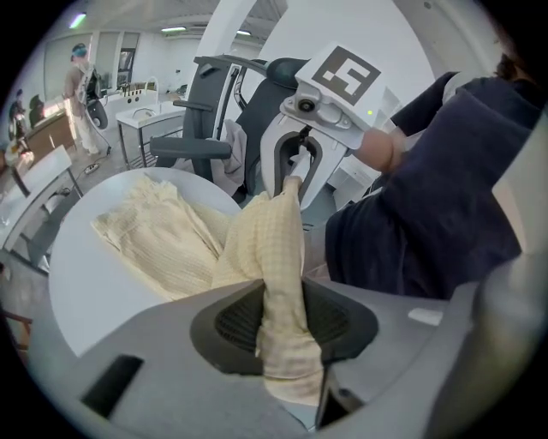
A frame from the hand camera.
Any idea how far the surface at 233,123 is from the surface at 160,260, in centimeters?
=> 69.5 cm
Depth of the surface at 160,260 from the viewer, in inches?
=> 6.8 in
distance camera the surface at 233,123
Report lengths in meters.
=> 0.581 m
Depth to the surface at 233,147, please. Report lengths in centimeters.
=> 61.3 cm
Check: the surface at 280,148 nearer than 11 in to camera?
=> yes
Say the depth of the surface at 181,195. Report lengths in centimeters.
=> 27.2 cm
